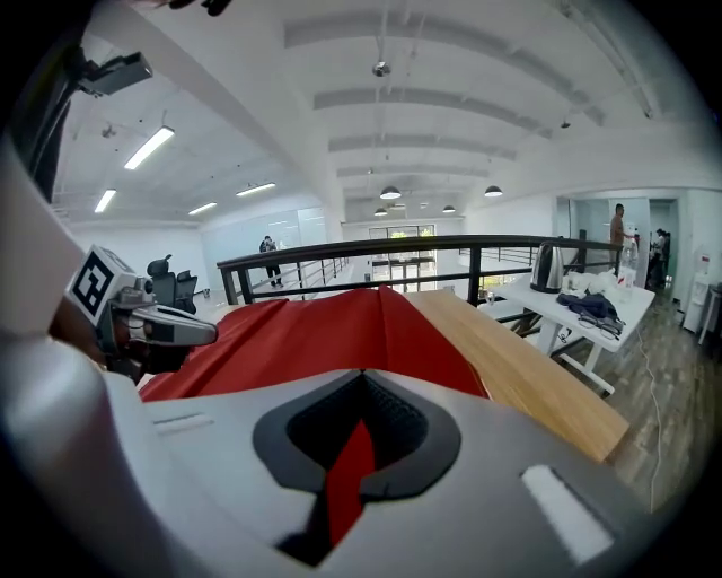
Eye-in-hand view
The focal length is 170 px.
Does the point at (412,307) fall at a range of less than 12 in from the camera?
Nope

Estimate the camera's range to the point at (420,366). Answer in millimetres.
It's about 310 mm away.

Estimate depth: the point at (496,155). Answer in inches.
Roughly 135.4 in from the viewpoint.

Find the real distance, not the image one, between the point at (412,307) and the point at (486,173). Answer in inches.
Around 287.8 in.

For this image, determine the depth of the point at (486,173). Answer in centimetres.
Estimated at 472.4 cm.

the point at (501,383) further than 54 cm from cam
Nope

